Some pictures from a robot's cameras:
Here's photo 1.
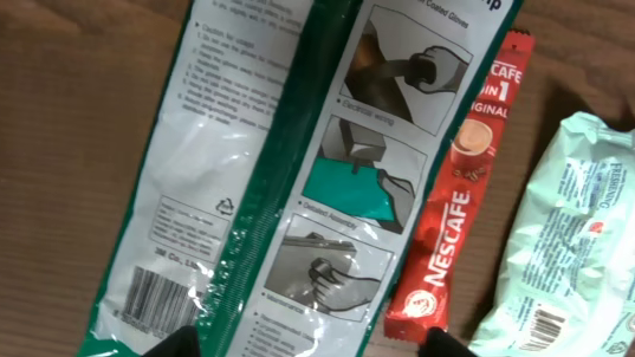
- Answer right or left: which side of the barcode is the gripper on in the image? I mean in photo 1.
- right
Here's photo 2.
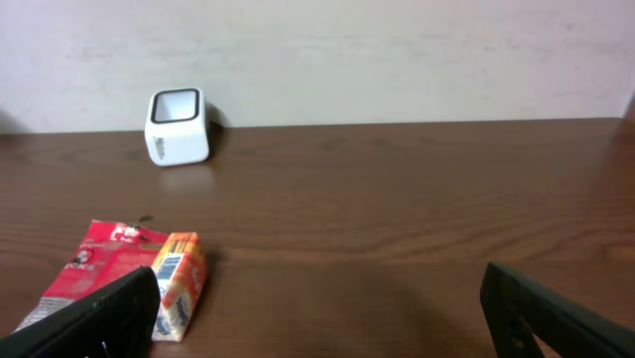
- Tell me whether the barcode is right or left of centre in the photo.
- left
